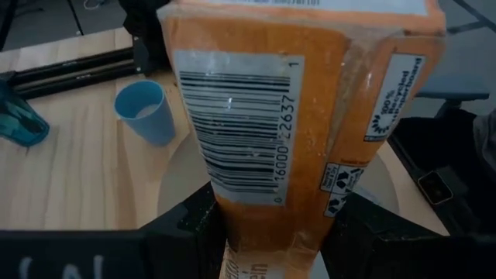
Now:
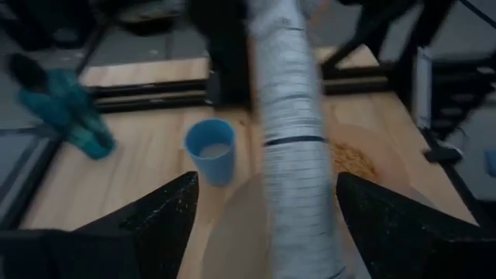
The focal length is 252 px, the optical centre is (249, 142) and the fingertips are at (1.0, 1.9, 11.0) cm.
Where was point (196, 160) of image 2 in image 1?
[130, 123]
